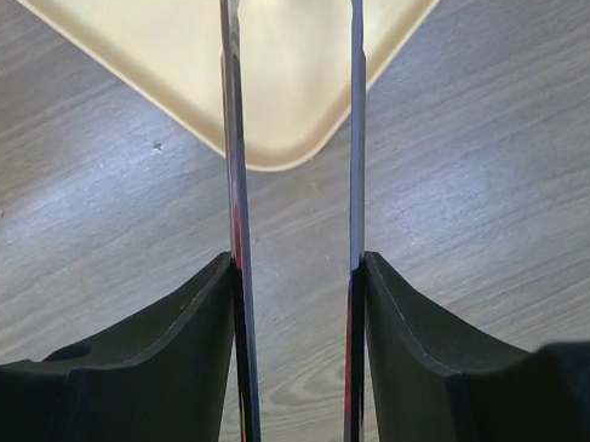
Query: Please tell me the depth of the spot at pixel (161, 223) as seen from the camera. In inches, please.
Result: 9.9 in
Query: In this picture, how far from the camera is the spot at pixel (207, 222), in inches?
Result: 9.9 in
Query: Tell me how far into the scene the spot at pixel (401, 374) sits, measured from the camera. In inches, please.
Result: 3.2 in
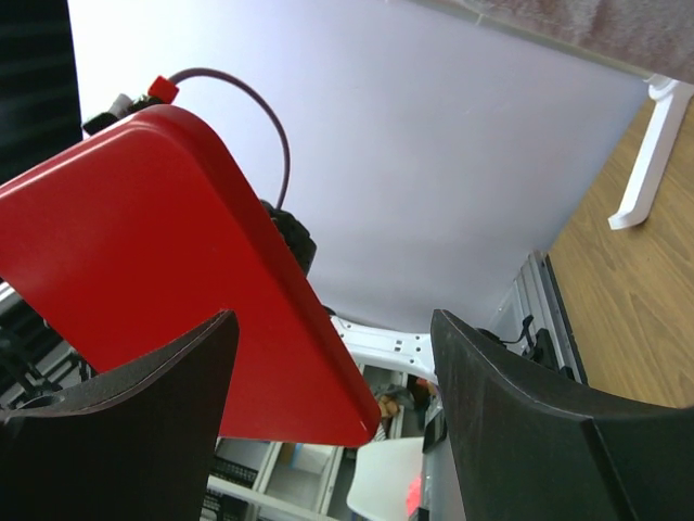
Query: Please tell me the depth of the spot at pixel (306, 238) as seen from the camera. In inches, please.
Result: 18.2 in
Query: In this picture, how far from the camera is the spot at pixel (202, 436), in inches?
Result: 4.4 in
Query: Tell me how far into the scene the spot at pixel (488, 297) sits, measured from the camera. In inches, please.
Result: 33.9 in
